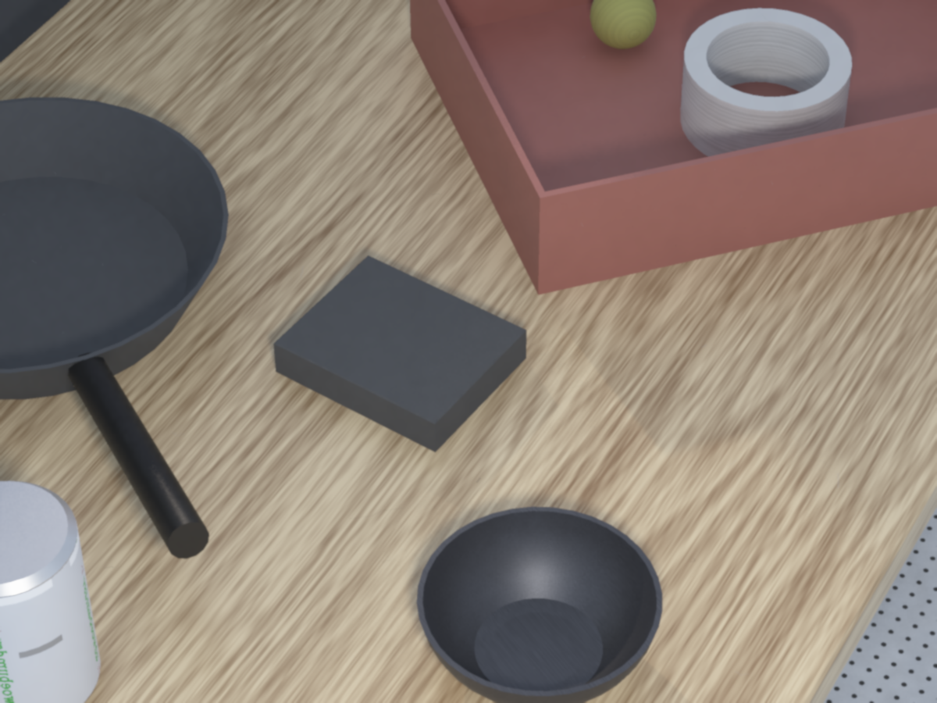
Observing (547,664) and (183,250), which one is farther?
(183,250)

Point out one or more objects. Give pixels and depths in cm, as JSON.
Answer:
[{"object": "box", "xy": [400, 352], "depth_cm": 140.1}]

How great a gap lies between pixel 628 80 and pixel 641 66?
0.056 ft

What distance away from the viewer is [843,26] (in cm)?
164.8

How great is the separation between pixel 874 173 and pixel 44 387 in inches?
19.74

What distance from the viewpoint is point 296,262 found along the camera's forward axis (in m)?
1.490

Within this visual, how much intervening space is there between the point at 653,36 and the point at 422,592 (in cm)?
53.0

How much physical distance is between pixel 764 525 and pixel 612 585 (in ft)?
0.341

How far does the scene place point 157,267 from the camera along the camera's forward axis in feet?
4.862

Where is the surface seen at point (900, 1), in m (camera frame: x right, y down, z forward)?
(0.288, -0.233, 1.667)

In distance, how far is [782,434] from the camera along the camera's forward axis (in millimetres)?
1387

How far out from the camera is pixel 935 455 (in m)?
1.375

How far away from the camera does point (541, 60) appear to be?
1.624 m

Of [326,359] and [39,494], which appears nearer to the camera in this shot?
[39,494]

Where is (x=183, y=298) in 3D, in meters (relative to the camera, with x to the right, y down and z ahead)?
(-0.159, -0.030, 1.402)

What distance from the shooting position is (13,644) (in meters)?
1.193

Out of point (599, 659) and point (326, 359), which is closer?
point (599, 659)

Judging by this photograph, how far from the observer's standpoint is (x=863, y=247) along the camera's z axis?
1497 millimetres
